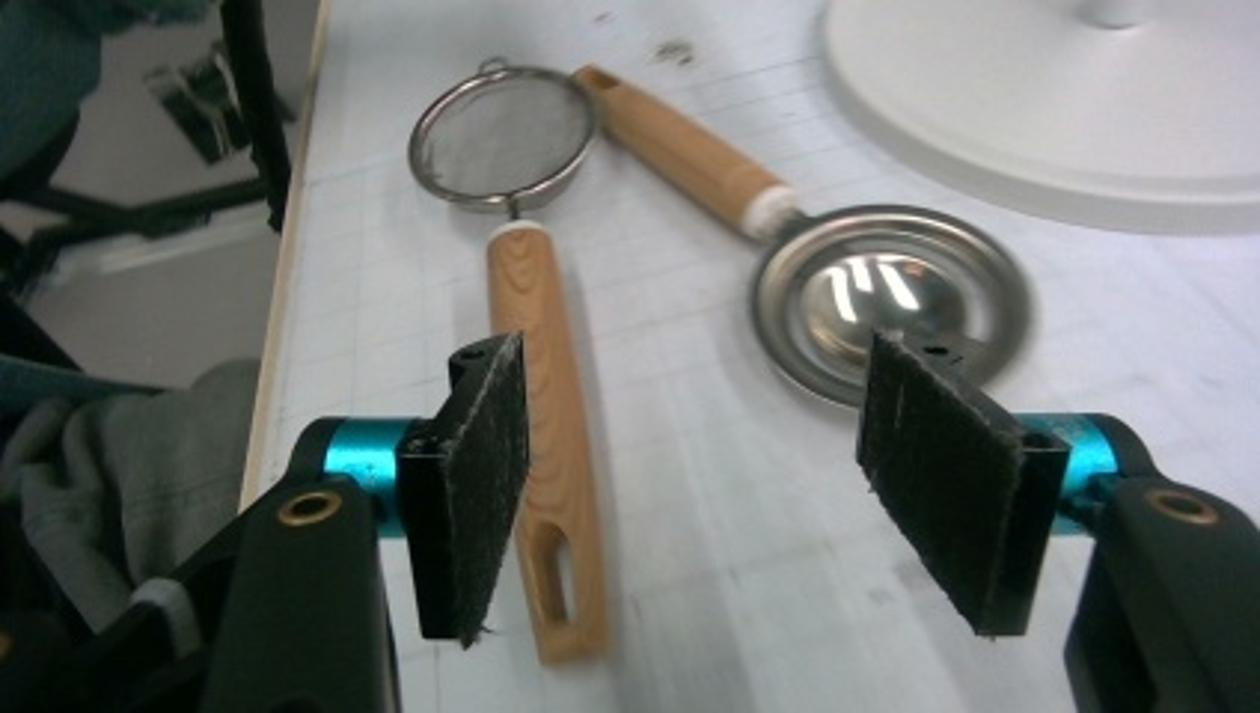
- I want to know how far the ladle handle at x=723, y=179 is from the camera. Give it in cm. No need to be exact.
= 20
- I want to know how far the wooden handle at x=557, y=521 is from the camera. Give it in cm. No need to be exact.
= 15
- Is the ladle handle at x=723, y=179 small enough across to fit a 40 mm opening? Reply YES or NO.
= YES
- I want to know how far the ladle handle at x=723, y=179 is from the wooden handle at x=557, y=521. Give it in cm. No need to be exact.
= 12
